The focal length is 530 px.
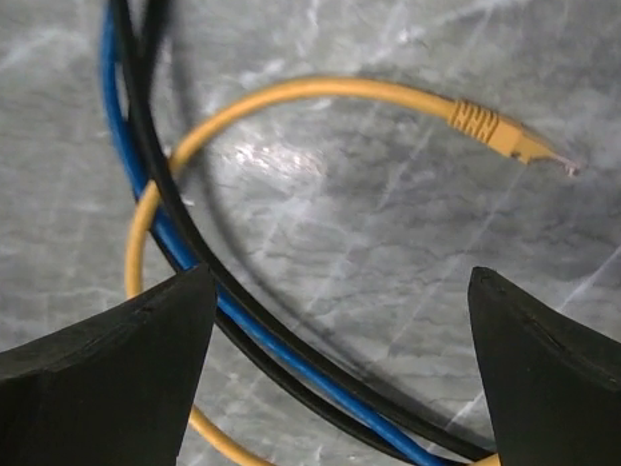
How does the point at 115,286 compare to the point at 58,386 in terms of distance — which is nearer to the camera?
the point at 58,386

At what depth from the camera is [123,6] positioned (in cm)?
17.3

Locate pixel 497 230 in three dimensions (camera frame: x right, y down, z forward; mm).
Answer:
(65, -1, 176)

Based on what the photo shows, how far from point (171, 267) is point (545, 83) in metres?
0.163

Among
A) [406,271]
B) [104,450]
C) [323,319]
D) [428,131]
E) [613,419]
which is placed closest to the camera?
[613,419]

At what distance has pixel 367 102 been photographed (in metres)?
0.174

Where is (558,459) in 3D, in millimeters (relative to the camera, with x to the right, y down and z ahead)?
(39, 36, 80)

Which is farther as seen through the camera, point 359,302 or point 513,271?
point 359,302

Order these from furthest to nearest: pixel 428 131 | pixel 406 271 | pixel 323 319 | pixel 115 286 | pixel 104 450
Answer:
pixel 115 286
pixel 323 319
pixel 406 271
pixel 428 131
pixel 104 450

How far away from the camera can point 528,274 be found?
0.586 ft

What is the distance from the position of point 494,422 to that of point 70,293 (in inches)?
8.08

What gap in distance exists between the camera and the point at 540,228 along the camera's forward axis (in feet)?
0.562

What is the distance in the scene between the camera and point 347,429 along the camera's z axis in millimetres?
215

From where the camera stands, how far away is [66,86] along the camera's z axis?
8.32 inches

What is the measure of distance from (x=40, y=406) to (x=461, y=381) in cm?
16.6

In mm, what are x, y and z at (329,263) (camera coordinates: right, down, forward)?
(8, 12, 203)

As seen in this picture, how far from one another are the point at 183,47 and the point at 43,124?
75 mm

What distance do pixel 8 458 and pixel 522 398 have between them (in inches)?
3.26

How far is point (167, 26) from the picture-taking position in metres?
0.188

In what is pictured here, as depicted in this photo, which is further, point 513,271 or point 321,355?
point 321,355

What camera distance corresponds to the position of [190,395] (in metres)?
0.132

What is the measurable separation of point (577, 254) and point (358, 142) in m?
0.084

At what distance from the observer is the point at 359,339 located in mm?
212
